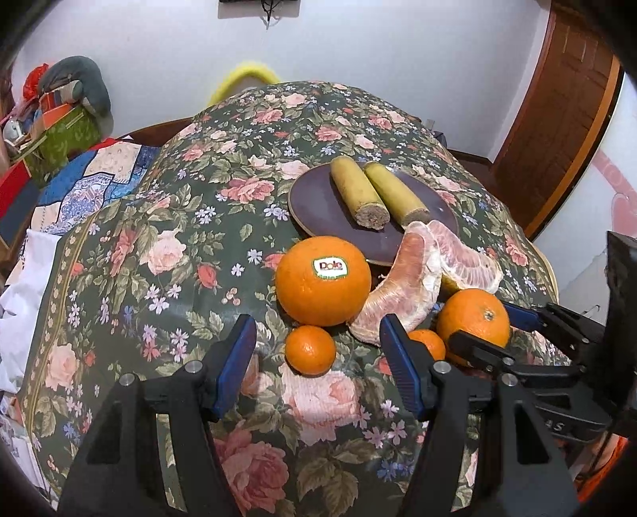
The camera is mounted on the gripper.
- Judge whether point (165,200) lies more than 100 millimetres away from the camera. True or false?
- True
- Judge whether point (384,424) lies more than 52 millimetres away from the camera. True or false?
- True
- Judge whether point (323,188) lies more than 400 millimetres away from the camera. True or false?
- False
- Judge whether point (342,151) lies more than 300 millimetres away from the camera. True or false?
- True
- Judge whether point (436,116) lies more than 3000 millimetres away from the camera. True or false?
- False
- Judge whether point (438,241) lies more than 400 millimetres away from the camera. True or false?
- False
